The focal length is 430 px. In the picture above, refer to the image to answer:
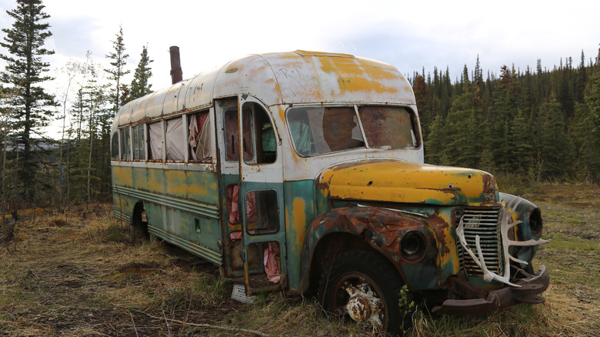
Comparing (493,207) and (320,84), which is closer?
(493,207)

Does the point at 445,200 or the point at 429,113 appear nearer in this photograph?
the point at 445,200

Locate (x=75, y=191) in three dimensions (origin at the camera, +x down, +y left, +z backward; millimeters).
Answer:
(1248, 11930, -22641)

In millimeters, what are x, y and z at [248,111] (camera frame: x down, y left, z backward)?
(-609, 559, -4582)

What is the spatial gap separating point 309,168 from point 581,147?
50.5 m

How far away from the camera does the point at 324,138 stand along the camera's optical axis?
4367mm

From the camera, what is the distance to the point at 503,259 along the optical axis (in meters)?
3.32

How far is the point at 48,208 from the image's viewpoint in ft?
50.2

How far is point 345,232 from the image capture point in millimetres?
3721

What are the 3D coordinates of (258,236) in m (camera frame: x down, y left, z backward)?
(0.70, 0.43, -4.40)

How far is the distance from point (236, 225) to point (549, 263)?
15.8ft

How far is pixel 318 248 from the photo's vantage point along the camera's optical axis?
410 centimetres

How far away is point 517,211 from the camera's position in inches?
159

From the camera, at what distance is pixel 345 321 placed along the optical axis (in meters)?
3.72

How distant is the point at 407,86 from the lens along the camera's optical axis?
16.7 ft

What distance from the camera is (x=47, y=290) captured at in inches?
221

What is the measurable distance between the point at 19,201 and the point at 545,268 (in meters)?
19.2

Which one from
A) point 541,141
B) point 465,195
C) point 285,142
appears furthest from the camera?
point 541,141

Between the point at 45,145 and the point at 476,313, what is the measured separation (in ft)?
102

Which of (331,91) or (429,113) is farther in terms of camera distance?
(429,113)

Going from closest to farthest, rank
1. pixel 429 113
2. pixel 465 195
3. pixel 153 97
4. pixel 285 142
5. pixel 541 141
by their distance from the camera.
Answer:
pixel 465 195 < pixel 285 142 < pixel 153 97 < pixel 541 141 < pixel 429 113

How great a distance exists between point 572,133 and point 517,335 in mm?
56008

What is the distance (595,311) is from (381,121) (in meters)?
2.89
